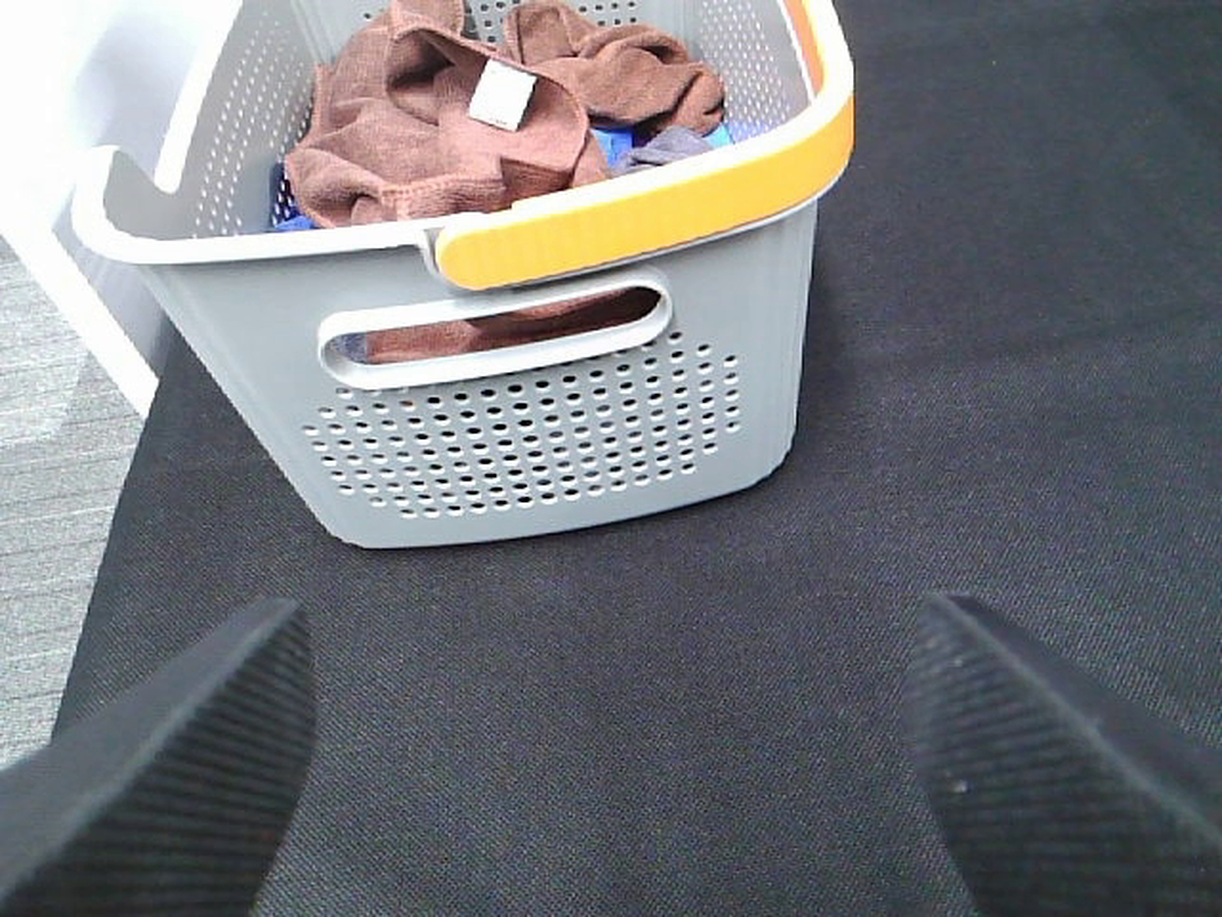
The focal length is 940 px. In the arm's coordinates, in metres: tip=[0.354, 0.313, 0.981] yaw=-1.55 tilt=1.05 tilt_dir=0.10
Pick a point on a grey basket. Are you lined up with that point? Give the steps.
Grey basket: at (575, 409)
Spot straight below the gripper: below the image
Offset right in the image: about -0.029 m
Offset up in the image: about 0.179 m
Image right, in the arm's axes = (cos(yaw), sin(yaw)) = (cos(-1.55), sin(-1.55)) = (0.021, -1.000)
Image up, in the arm's axes = (-sin(yaw), cos(yaw)) = (1.000, 0.021)
Move = offset right * image right + offset up * image up = -0.029 * (0.021, -1.000) + 0.179 * (1.000, 0.021) = (0.178, 0.033) m
Goal = tip + move = (0.354, 0.313) + (0.178, 0.033) = (0.532, 0.346) m
Length of the move = sqrt(0.178^2 + 0.033^2) = 0.181 m
Lined up (within 0.02 m)? 0.181 >= 0.02, so no
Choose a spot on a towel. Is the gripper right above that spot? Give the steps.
Towel: at (461, 134)
Spot straight below the gripper: below the image
Offset right in the image: about -0.090 m
Offset up in the image: about 0.363 m
Image right, in the arm's axes = (cos(yaw), sin(yaw)) = (cos(-1.55), sin(-1.55)) = (0.021, -1.000)
Image up, in the arm's axes = (-sin(yaw), cos(yaw)) = (1.000, 0.021)
Move = offset right * image right + offset up * image up = -0.090 * (0.021, -1.000) + 0.363 * (1.000, 0.021) = (0.361, 0.098) m
Goal = tip + move = (0.354, 0.313) + (0.361, 0.098) = (0.715, 0.411) m
Length of the move = sqrt(0.361^2 + 0.098^2) = 0.374 m
Lined up (within 0.02 m)? 0.374 >= 0.02, so no
